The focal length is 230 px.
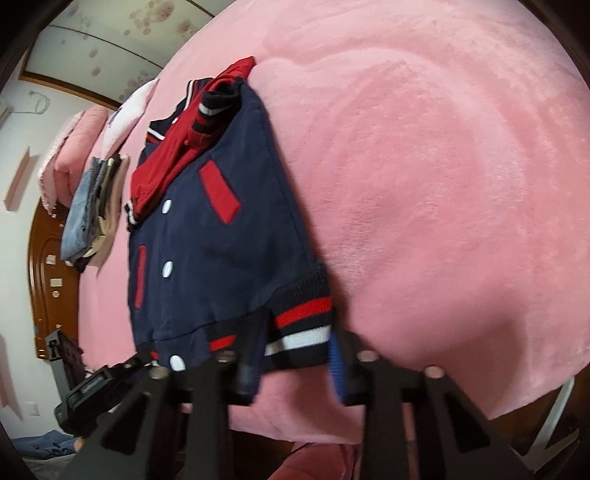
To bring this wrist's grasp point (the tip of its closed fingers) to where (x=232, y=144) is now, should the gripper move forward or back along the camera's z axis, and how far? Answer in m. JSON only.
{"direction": "forward", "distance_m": 0.029}

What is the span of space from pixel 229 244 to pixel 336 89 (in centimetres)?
12.2

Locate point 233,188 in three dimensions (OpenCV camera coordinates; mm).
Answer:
(-42, -44, 144)

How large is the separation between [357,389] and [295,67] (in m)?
0.221

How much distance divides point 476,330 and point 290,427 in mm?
126

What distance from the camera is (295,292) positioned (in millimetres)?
108

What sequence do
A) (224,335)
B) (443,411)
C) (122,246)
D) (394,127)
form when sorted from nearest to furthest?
(443,411) → (394,127) → (224,335) → (122,246)

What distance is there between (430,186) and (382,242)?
0.033 meters

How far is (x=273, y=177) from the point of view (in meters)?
0.125

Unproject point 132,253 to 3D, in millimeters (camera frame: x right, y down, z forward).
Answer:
(-240, -1, 271)

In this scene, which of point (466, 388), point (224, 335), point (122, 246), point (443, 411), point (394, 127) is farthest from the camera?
point (122, 246)

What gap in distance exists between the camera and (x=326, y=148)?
0.373ft

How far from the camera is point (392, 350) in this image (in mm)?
86

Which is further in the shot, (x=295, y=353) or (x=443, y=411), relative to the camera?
(x=295, y=353)

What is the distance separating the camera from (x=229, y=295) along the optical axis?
134 mm

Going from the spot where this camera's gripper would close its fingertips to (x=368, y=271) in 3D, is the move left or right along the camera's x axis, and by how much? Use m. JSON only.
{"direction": "right", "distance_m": 0.030}

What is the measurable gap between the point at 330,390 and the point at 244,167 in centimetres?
14.5

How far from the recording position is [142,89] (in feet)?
2.359

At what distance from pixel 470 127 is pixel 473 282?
0.073 metres

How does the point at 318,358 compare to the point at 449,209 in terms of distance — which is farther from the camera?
the point at 318,358

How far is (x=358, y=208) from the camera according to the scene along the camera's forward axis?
0.100m

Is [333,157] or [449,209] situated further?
[333,157]

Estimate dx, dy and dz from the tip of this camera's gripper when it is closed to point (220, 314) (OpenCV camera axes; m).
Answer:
(-0.050, 0.002, 0.008)

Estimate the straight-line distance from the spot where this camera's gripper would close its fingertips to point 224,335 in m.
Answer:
0.049

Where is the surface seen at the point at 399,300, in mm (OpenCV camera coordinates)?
(43, 19, 86)

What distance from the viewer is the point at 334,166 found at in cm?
10.9

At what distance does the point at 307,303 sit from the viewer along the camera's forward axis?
0.104 meters
